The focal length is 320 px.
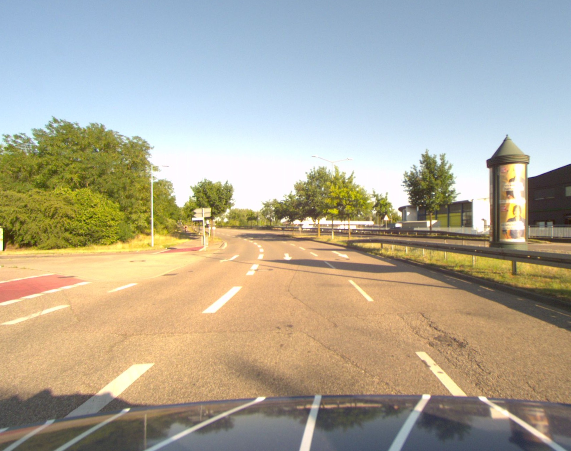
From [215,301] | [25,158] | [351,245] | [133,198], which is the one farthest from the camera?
[25,158]

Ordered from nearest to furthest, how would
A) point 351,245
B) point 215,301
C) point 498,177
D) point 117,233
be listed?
point 215,301 < point 498,177 < point 351,245 < point 117,233

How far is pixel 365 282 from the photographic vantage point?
9.73 m

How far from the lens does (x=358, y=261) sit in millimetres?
15718

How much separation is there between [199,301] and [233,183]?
34723 millimetres

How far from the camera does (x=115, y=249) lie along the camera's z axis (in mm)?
30579

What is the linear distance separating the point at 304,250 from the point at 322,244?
290 inches

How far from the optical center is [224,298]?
336 inches

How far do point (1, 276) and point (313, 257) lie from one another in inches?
536

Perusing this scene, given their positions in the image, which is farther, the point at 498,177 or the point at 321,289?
the point at 498,177

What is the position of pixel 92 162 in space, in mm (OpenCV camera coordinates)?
(-21013, -6858, 38234)

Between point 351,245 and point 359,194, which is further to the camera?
point 359,194

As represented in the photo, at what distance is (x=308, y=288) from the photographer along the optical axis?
934 centimetres

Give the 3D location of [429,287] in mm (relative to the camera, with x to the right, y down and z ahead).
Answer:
(3990, 1707, 8389)

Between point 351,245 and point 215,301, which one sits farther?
point 351,245

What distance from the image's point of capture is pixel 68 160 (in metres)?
40.8

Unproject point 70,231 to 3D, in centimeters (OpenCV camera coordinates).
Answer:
(-1834, 63, 2998)

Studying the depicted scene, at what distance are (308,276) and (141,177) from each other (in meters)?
40.1

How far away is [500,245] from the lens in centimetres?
1320

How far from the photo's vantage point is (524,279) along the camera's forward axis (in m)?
7.74

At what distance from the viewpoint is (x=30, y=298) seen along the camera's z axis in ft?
30.1

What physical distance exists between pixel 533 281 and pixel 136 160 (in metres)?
44.4

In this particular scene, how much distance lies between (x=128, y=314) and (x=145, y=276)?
618cm
